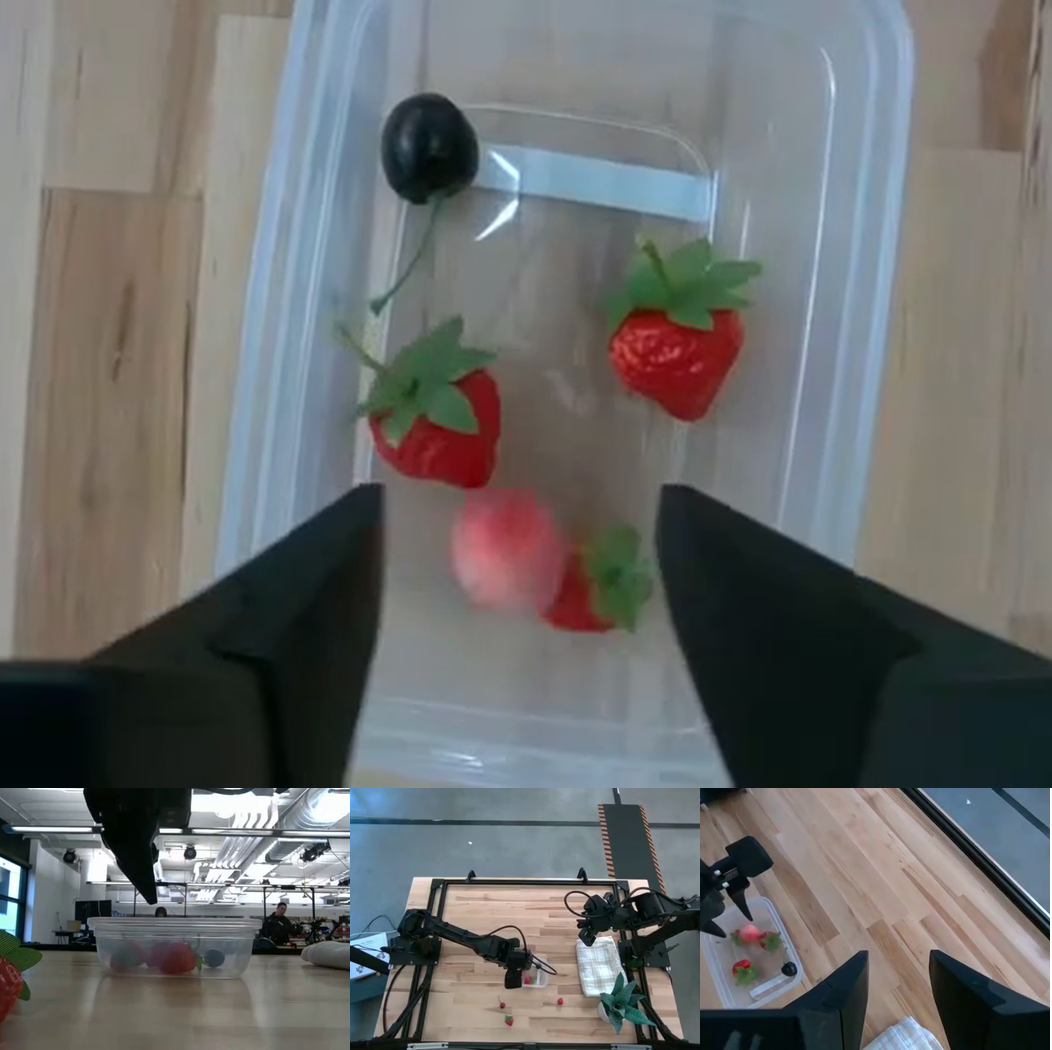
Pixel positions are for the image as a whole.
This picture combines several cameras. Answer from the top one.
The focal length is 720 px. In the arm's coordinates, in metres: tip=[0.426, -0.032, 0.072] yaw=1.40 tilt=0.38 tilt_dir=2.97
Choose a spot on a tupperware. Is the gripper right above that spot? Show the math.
Tupperware: at (863, 325)
Spot straight below the gripper: (511, 480)
Offset right in the image ≈ 0.068 m
Offset up in the image ≈ 0.033 m
Image right, in the arm's axes = (cos(yaw), sin(yaw)) = (cos(1.40), sin(1.40)) = (0.170, 0.985)
Image up, in the arm's axes = (-sin(yaw), cos(yaw)) = (-0.985, 0.170)
Move = offset right × image right + offset up × image up = 0.068 × (0.170, 0.985) + 0.033 × (-0.985, 0.170) = (-0.021, 0.073) m
New position = tip + move = (0.426, -0.032) + (-0.021, 0.073) = (0.405, 0.041) m
Length of the move = √((-0.021)² + 0.073²) = 0.076 m
Lined up (within 0.02 m)? 0.076 ≥ 0.02, so no
